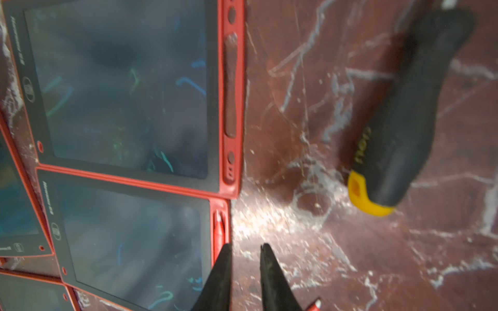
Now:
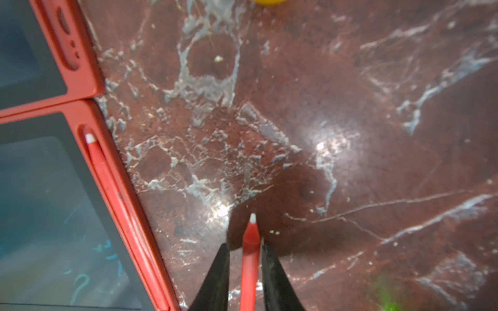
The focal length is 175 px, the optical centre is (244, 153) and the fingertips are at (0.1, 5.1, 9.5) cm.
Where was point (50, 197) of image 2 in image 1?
[173, 239]
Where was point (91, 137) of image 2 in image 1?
[220, 218]
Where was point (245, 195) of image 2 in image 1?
[309, 283]
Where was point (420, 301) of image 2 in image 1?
out of view
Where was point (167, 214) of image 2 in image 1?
[248, 275]
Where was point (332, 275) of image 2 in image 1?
out of view
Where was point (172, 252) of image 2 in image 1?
[240, 299]
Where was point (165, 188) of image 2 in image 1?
[253, 259]
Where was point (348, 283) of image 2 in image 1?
out of view
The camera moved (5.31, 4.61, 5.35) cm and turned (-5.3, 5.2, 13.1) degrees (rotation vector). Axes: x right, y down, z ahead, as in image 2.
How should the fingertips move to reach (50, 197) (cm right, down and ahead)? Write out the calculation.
In image 1: (173, 239)
Lens distortion: small
Without the rotation = (173, 239) rotated by (5.3, -5.2, -13.1) degrees = (177, 238)
Shift in x = 177 - 50 = 127 px
Pixels from centre = 177 - 244 = -67 px
Depth = (focal length · move right - pixels from centre · move ahead) / shift = (175 · 5.31 - (-67) · 5.35) / 127 = (929.25 - (-358.45)) / 127 = 1287.7 / 127 = 10.1 cm
Right of the camera ≈ -11.3 cm
Down from the camera ≈ 2.4 cm
Offset = (right, down, depth) - fingertips = (-11.3, 2.4, 10.1) - (0.1, 5.1, 9.5) = (-11.4, -2.7, 0.6) cm
Between the fingers? no
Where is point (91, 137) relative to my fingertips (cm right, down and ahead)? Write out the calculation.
In image 1: (220, 218)
Lens distortion: small
Without the rotation = (220, 218) rotated by (5.3, -5.2, -13.1) degrees = (218, 206)
Shift in x = 218 - 91 = 127 px
Pixels from centre = 218 - 244 = -26 px
Depth = (focal length · move right - pixels from centre · move ahead) / shift = (175 · 5.31 - (-26) · 5.35) / 127 = (929.25 - (-139.1)) / 127 = 1068.35 / 127 = 8.4 cm
Right of the camera = (x - centre x) · depth / focal length = (91 - 244) · 8.4 / 175 = -7.3 cm
Down from the camera = (y - centre y) · depth / focal length = (137 - 153) · 8.4 / 175 = -0.8 cm
Offset = (right, down, depth) - fingertips = (-7.3, -0.8, 8.4) - (0.1, 5.1, 9.5) = (-7.4, -5.9, -1.1) cm
Between the fingers? no
